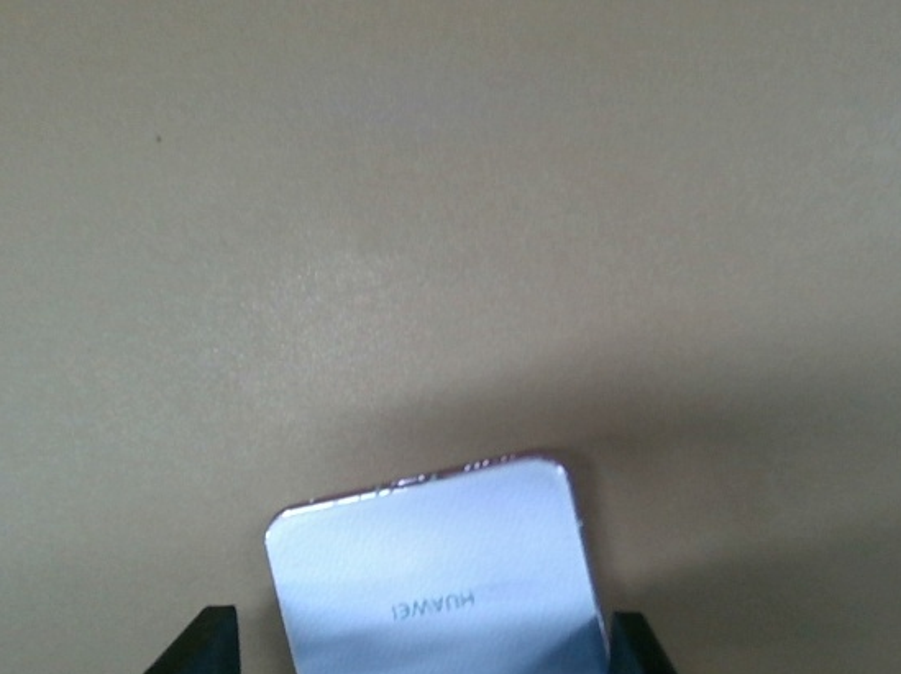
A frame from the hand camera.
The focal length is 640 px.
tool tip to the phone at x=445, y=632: 1.3 cm.
